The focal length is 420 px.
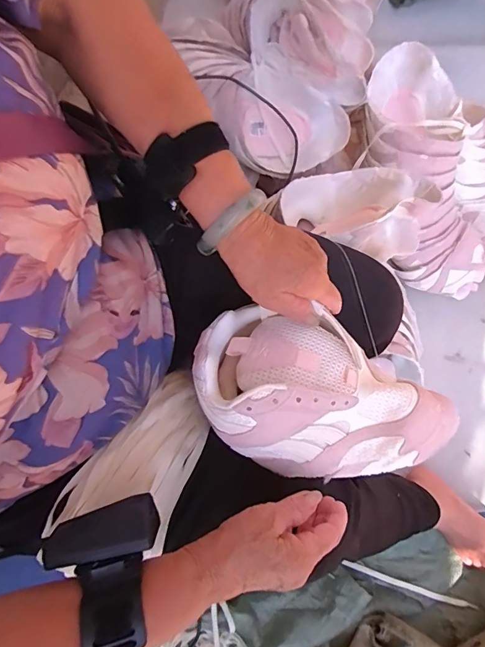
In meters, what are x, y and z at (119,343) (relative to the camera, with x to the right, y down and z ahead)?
(-0.095, 0.016, 0.339)

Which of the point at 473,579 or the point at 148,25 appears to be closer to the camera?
the point at 148,25

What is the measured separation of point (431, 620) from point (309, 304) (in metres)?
0.62

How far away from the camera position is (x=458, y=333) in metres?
0.77

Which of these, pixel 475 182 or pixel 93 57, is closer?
pixel 93 57

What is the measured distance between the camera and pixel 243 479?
1.710 feet

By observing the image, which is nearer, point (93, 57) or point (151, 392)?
point (93, 57)

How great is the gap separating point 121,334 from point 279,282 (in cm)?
13.2

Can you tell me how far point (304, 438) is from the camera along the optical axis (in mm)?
331

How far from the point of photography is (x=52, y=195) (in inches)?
9.43

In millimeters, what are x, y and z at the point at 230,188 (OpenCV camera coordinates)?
(-7, -96, 299)

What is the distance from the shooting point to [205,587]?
27.8 cm

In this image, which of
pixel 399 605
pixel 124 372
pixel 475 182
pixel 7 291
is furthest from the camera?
pixel 475 182

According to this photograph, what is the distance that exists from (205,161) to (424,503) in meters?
0.56

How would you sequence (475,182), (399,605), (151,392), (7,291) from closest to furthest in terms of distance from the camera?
1. (7,291)
2. (151,392)
3. (399,605)
4. (475,182)

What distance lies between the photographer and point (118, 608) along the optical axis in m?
0.26

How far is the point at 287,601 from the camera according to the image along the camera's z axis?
0.64 metres

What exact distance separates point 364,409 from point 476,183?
0.57 metres

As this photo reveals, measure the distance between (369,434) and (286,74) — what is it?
604 mm

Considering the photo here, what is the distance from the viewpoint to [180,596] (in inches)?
10.77

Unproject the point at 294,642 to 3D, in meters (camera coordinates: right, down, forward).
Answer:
(0.077, 0.462, 0.593)

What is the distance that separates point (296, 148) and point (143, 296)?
0.45m

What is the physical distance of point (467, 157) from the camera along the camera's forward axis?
2.251ft
